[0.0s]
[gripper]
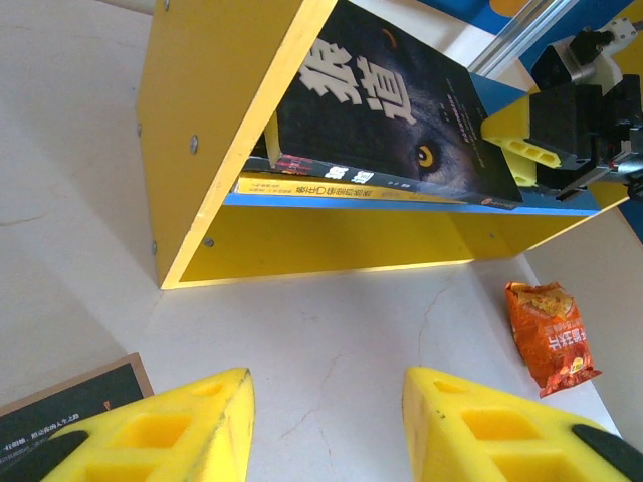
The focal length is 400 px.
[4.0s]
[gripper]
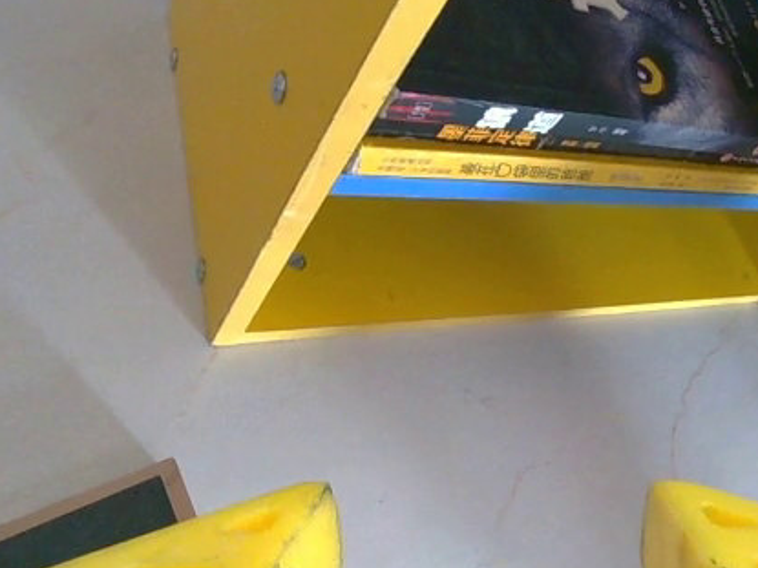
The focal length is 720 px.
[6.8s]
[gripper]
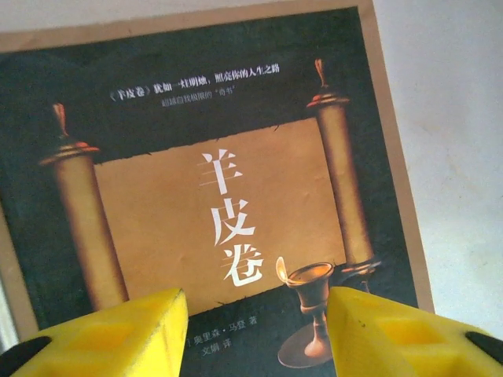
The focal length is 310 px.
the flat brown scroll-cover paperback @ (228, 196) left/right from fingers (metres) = left: 0.01
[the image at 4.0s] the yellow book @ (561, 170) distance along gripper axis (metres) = 0.18
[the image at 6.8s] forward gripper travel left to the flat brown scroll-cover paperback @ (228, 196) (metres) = 0.03
